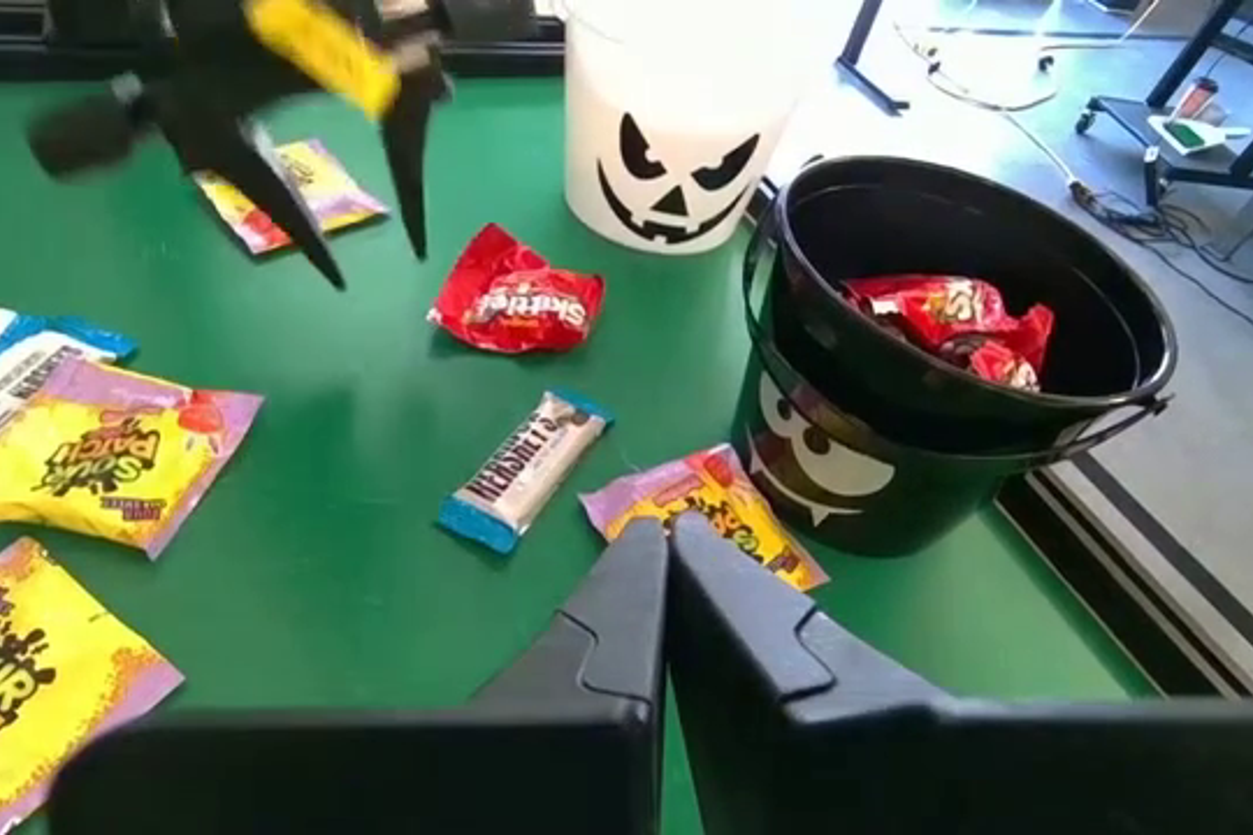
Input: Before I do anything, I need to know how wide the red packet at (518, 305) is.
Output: 7.7 centimeters
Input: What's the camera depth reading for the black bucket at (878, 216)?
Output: 33.5 centimeters
